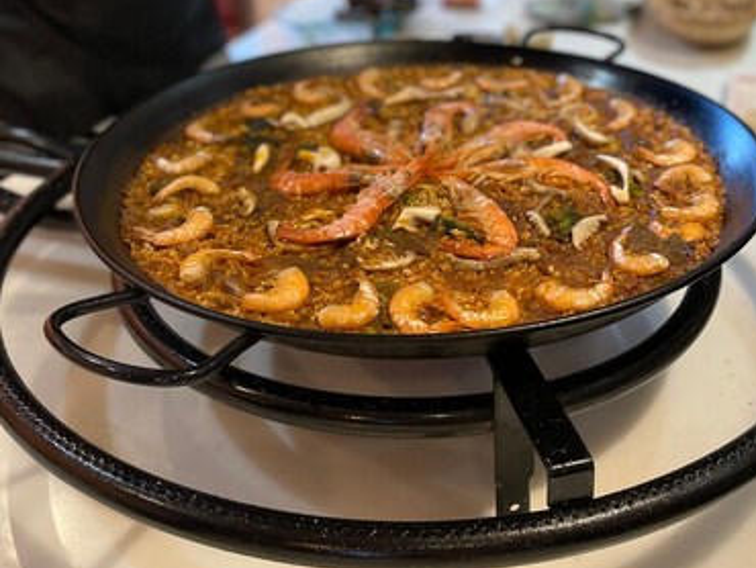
3D dist the seafood paella in pan at <423, 201> to the whole shrimp at <356, 211>:
0.05m
the seafood paella in pan measured length:
0.44m
depth of the whole shrimp at <356, 211>:
0.81m
